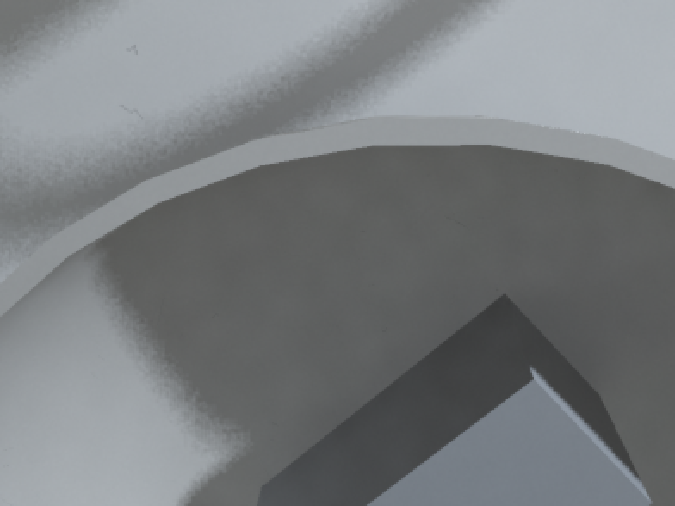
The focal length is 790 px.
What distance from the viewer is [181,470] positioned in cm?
15.6

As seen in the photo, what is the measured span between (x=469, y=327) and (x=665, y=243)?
38 millimetres

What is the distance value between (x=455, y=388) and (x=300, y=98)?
0.182ft

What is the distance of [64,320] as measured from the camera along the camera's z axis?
0.397 ft

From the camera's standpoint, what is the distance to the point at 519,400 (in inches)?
4.45

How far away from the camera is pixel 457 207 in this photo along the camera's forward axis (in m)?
0.125

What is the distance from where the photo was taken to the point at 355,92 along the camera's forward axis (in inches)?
5.35

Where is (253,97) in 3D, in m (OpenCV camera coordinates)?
(-0.015, -0.027, 0.137)

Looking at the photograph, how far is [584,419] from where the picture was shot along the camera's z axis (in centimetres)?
12.1

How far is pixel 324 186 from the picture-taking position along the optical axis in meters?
0.118

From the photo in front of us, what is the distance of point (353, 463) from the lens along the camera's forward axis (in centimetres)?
13.5

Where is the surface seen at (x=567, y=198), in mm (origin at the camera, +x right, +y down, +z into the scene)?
(34, -8, 116)
